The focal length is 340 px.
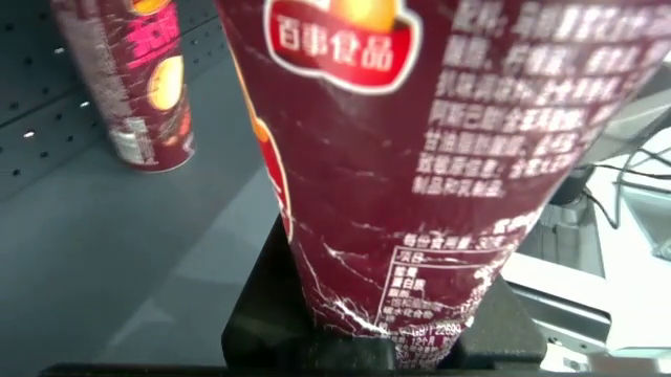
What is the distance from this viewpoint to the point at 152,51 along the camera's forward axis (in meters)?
0.241

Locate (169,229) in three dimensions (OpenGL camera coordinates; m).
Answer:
(-0.134, -0.029, -0.274)

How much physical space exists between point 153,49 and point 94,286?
0.170 m

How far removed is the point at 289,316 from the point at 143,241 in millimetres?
237

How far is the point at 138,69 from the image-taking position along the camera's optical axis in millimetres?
242

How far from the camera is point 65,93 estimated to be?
27.9cm

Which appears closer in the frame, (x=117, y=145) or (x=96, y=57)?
(x=96, y=57)

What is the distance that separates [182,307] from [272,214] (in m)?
0.105

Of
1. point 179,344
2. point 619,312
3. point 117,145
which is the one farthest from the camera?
point 619,312

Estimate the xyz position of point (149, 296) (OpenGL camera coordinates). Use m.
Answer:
(-0.129, -0.071, -0.235)

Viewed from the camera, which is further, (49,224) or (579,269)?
(579,269)

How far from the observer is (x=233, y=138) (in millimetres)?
365

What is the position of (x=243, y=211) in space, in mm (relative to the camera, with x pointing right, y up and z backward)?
(-81, -15, -302)

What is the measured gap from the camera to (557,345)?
1.291ft

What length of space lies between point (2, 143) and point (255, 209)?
0.625 ft

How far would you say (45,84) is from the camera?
10.34 inches

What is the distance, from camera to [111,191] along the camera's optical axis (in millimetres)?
287

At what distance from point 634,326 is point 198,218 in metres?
0.474

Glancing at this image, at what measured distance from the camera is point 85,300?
0.226 meters

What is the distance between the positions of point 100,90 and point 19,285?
0.143m

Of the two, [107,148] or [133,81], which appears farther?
[107,148]

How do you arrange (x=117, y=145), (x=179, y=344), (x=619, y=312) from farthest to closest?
(x=619, y=312) → (x=117, y=145) → (x=179, y=344)

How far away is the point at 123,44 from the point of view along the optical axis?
22.5cm
